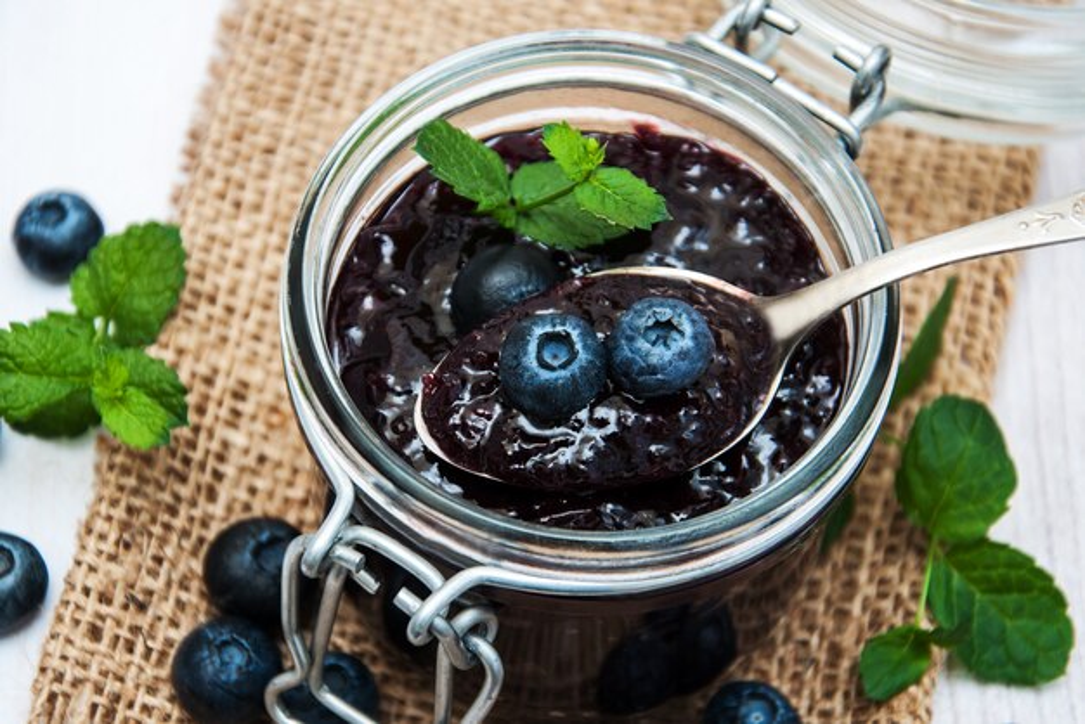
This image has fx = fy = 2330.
End to end, the mint sprig at pixel (959, 548) spans about seven centimetres.
The blueberry jam at pixel (697, 236) is approximately eight centimetres in width.
The mint sprig at pixel (959, 548) measures three centimetres across.
A grasp on the jar rim at pixel (541, 541) requires a jaw opening of about eight centimetres.
The width of the green mint leaf at pixel (955, 470) is two centimetres.
A string stretched from the mint sprig at pixel (959, 548) to the blueberry jam at pixel (697, 236) would measure eight centimetres.
